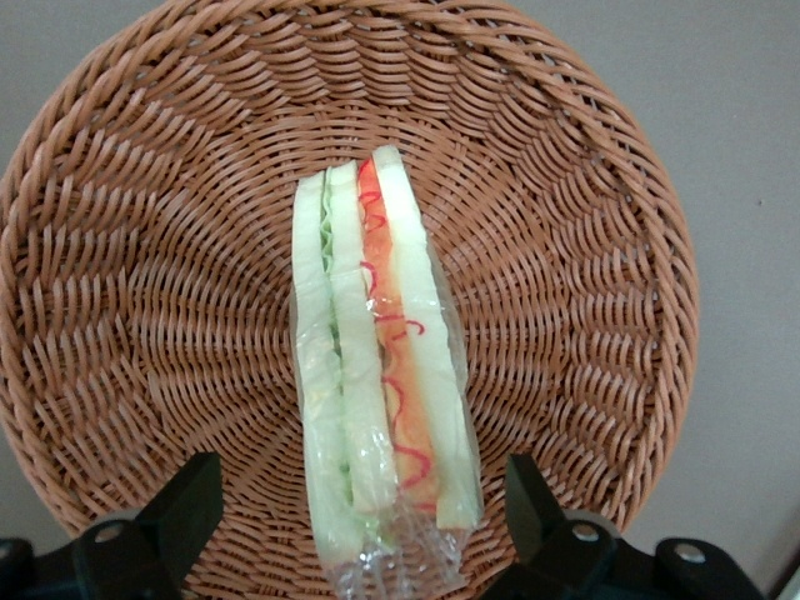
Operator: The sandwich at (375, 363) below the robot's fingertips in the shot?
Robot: No.
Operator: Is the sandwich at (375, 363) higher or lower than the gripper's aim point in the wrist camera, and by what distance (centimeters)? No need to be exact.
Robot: Move 4 centimeters up.
